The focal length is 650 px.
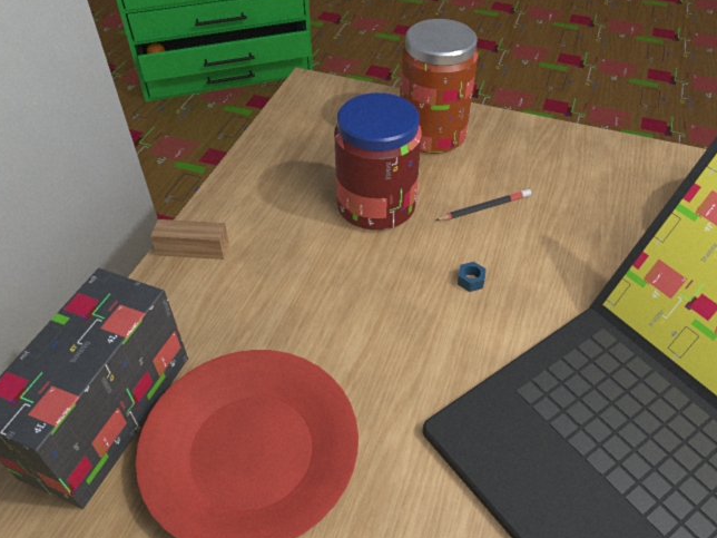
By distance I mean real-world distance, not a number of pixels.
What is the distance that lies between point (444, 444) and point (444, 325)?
12.8 cm

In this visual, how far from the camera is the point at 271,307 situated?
2.060 feet

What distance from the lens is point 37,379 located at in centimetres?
46.1

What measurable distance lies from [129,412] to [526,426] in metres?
0.32

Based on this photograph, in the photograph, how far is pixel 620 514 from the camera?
0.48 meters

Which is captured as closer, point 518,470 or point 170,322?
point 518,470

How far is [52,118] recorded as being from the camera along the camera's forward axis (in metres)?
0.97

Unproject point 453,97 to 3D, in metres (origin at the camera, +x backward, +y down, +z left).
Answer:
(-0.723, -0.190, -0.106)

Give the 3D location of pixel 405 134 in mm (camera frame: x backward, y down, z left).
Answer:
(-614, -127, -45)

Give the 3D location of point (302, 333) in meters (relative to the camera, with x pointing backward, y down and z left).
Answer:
(-0.607, 0.060, 0.052)

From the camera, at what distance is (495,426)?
1.738 ft

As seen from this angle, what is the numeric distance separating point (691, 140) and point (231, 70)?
155.4 centimetres

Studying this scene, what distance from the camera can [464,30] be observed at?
0.72 m

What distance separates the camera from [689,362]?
55.2cm

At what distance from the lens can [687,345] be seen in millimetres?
553

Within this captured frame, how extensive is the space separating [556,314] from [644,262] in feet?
0.30

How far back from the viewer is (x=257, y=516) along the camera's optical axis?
0.49m

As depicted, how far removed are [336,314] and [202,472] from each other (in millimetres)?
190

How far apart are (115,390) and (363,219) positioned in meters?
0.30
